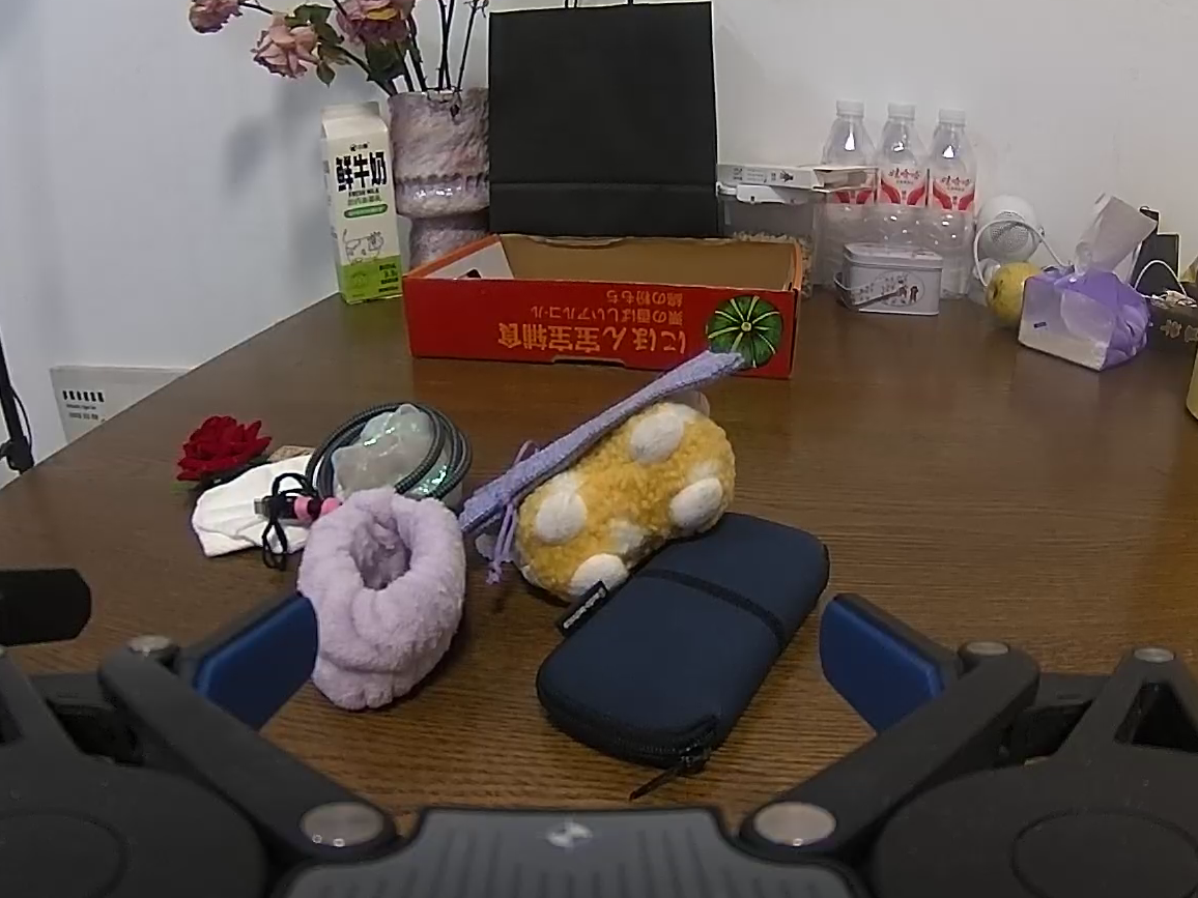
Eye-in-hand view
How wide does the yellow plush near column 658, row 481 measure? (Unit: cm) 5.0 cm
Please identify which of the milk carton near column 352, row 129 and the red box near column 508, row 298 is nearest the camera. the red box
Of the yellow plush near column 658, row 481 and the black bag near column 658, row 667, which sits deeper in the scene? the yellow plush
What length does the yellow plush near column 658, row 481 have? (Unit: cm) 10.2 cm
